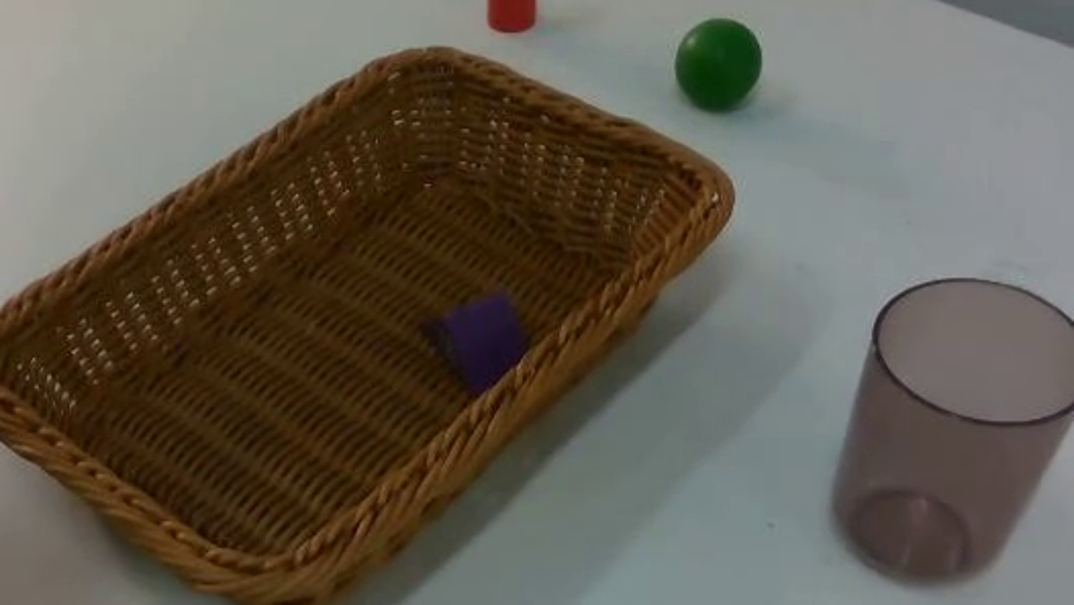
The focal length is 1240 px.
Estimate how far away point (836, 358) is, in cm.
54.7
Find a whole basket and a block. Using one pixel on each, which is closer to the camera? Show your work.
Whole basket: pixel (133, 499), depth: about 42.9 cm
Block: pixel (482, 336), depth: about 51.8 cm
Compare the depths: 42.9 < 51.8
Answer: whole basket
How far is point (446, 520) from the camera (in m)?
0.50
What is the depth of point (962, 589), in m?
0.46
